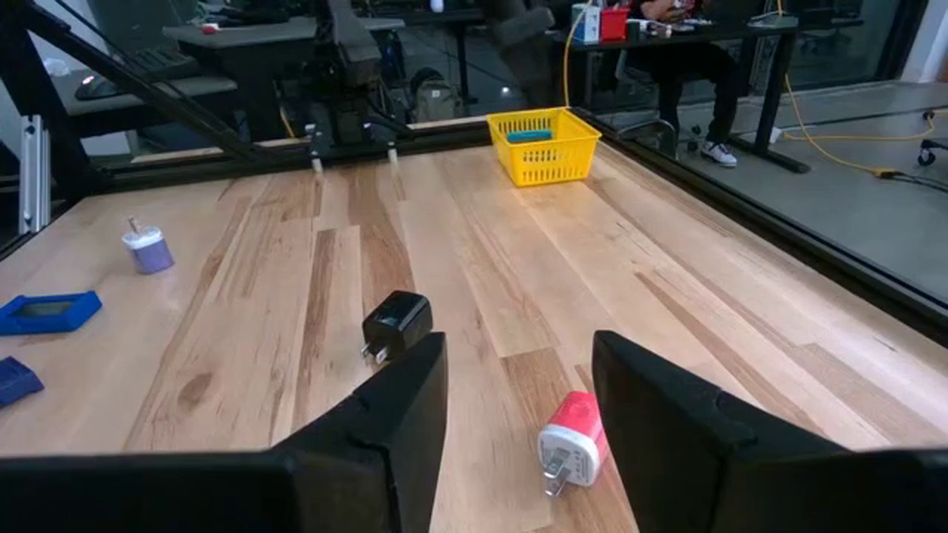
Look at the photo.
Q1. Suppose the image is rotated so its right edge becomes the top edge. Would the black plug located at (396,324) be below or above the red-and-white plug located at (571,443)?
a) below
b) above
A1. a)

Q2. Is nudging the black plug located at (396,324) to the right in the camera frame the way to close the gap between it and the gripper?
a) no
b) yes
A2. b)

